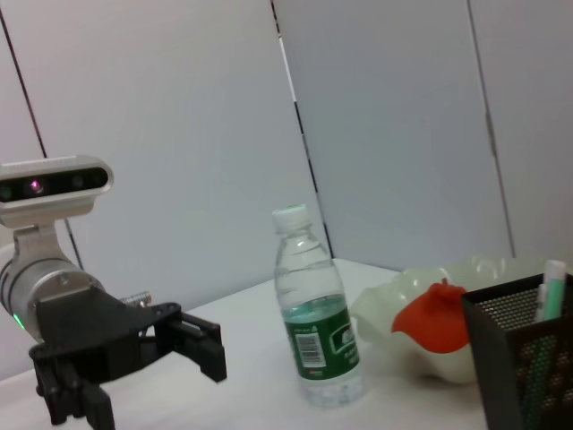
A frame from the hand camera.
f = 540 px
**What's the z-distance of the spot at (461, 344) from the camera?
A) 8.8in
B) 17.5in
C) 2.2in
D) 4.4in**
B

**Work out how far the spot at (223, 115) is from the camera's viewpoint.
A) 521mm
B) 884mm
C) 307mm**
B

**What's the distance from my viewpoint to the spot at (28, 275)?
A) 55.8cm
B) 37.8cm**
B

